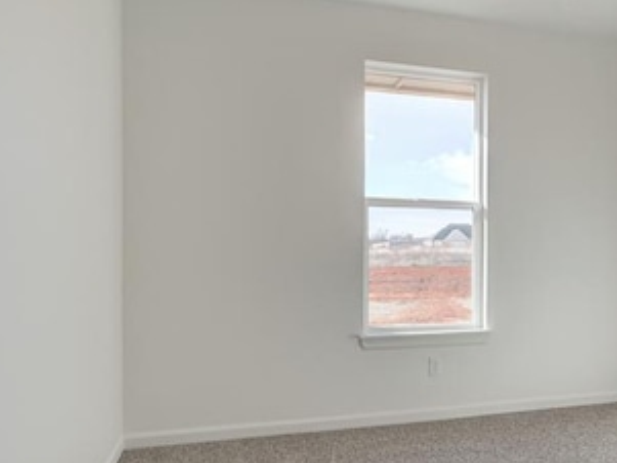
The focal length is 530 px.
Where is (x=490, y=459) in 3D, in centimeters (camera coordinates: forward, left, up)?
(270, -100, -124)

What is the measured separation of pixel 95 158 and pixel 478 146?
94.8 inches

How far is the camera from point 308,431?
3273 millimetres

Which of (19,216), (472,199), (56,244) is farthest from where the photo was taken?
(472,199)

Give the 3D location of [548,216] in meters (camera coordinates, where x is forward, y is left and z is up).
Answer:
(3.65, -1.74, 0.11)

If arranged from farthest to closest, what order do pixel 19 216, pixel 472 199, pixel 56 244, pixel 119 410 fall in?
1. pixel 472 199
2. pixel 119 410
3. pixel 56 244
4. pixel 19 216

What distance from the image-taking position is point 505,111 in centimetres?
365

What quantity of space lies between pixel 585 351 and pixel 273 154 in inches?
103

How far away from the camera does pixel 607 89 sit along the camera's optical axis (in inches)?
149

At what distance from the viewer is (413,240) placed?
3550 millimetres

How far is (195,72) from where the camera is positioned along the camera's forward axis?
3.32 m

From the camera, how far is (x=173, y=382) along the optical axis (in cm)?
320

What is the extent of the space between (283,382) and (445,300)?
4.00ft

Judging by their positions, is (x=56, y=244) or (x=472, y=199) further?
(x=472, y=199)

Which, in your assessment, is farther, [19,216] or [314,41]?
[314,41]

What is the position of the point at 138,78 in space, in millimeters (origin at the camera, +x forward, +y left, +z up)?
(3270, 919, 849)

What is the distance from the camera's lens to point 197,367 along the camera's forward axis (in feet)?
10.6

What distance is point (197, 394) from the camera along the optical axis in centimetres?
321

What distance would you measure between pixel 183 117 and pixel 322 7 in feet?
3.67

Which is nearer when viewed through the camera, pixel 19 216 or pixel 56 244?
pixel 19 216

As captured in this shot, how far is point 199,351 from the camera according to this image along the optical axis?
323 cm

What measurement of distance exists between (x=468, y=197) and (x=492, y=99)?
27.7 inches

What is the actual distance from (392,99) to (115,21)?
1.67 m
